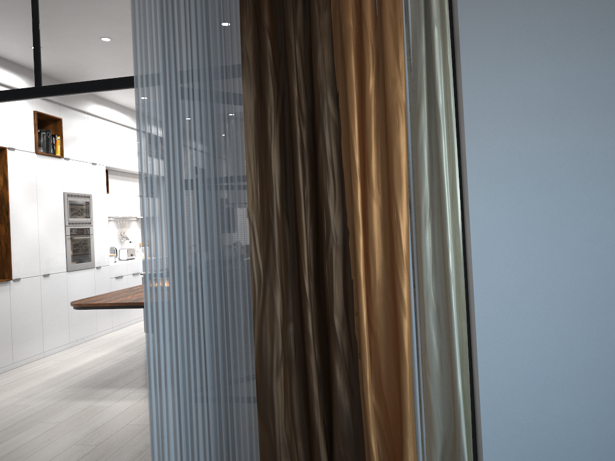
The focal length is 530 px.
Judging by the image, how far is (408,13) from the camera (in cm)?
210

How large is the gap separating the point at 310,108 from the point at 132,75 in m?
1.02

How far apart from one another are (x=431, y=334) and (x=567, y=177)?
79 centimetres

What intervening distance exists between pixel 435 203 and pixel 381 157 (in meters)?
0.28

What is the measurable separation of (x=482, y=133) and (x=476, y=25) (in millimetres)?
428

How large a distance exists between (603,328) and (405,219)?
0.85m

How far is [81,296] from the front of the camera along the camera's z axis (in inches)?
275

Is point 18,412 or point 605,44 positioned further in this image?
point 18,412

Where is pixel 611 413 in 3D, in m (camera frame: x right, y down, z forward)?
(1.14, 0.74, 2.00)

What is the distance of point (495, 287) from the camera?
2.08 m

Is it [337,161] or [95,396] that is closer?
[337,161]

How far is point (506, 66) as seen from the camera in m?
2.08

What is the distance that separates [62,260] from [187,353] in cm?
503

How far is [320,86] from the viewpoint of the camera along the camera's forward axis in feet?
6.88

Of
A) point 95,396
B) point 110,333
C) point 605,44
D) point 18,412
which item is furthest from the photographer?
point 110,333

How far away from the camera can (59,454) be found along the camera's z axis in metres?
3.39

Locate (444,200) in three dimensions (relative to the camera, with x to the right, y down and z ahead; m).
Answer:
(0.51, -0.06, 1.99)

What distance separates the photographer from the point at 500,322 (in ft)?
6.80

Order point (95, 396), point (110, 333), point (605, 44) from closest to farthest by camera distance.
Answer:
point (605, 44)
point (95, 396)
point (110, 333)

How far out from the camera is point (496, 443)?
6.80 feet

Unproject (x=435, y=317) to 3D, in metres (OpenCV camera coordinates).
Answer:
(0.49, 0.39, 2.03)

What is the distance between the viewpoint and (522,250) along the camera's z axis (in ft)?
6.76
